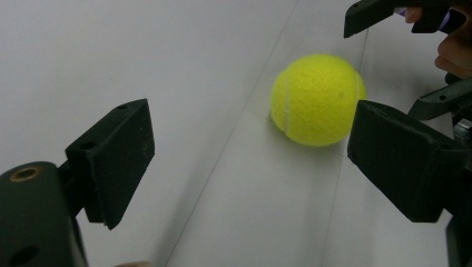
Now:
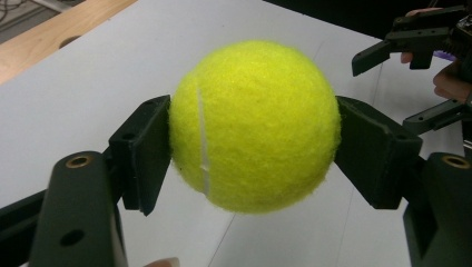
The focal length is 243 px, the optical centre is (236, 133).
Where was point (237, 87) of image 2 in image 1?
moved
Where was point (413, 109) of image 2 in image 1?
[402, 85]
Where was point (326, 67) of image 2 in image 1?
[304, 28]
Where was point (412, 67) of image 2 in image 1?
[414, 30]
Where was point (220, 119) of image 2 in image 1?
moved
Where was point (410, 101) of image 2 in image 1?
[399, 75]
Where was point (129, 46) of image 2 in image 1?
out of view
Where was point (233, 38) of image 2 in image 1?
out of view
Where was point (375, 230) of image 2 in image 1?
[362, 248]
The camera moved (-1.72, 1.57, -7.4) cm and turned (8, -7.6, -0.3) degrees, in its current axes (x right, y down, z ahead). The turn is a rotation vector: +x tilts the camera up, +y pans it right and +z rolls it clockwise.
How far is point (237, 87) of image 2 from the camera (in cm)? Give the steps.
Same point in image 1: it moved, so can't triangulate
Estimated depth ~ 8.1 cm
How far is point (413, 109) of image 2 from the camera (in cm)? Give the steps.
Same point in image 1: (402, 85)
Lens distortion: small
Without the rotation = (402, 85) rotated by (-8, 7.6, 0.3) degrees = (451, 117)
Parallax in x = 451 - 413 = 38 px
Pixels from centre = 451 - 236 = 215 px
Depth = (focal length * move right - pixels from centre * move ahead) / parallax = (243 * (-1.72) - 215 * (-7.4)) / 38 = (-417.96 - (-1591)) / 38 = 1173.04 / 38 = 30.9 cm
